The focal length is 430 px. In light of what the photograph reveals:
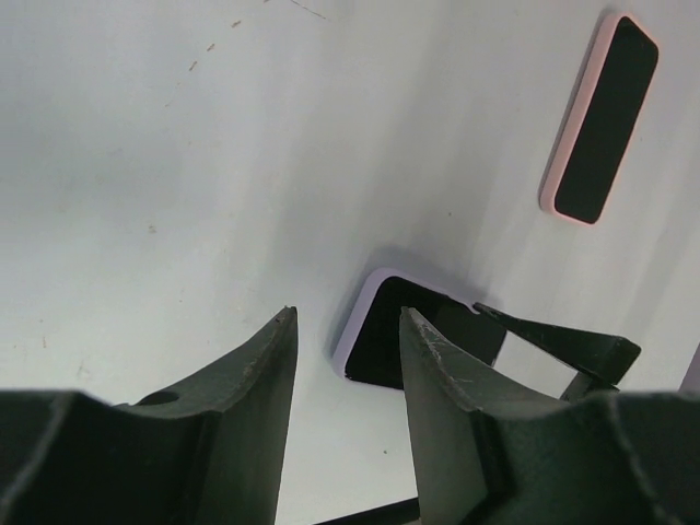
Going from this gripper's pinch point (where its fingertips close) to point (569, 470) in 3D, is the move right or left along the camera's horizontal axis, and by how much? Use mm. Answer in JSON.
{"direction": "right", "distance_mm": 23}

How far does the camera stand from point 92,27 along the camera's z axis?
157 millimetres

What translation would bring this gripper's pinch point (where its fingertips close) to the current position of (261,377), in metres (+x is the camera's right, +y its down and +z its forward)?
(-0.017, 0.006, -0.061)

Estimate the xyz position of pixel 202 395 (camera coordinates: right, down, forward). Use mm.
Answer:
(-26, 23, 74)

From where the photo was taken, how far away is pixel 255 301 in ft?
0.74

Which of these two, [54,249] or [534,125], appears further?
[534,125]

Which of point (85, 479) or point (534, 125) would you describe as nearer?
point (85, 479)

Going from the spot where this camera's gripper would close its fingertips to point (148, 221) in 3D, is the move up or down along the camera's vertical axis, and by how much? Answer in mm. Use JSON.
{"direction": "up", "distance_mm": 37}

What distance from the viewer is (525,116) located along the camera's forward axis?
0.29m

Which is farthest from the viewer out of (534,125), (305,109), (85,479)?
(534,125)

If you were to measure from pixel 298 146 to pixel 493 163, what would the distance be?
5.73 inches

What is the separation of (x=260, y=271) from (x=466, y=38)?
18.0 cm

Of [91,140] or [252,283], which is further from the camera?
[252,283]

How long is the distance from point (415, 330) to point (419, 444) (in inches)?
1.15

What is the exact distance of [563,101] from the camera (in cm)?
31.0

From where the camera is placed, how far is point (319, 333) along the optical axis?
0.832 ft

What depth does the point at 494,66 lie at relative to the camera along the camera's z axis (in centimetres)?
26.6

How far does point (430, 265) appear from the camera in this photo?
0.29m

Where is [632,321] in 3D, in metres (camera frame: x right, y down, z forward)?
(0.317, 0.062, 0.481)

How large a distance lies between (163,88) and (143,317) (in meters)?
0.10

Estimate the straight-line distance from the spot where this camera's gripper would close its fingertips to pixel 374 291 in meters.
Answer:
0.11

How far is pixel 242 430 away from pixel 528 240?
1.009 ft

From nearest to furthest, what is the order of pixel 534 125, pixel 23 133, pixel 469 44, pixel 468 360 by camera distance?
pixel 468 360 → pixel 23 133 → pixel 469 44 → pixel 534 125

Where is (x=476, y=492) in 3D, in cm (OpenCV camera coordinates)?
(1.9, 3.5, 6.5)

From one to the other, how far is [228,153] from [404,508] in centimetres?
31.4

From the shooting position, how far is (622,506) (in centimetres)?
3.4

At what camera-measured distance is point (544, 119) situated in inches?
11.97
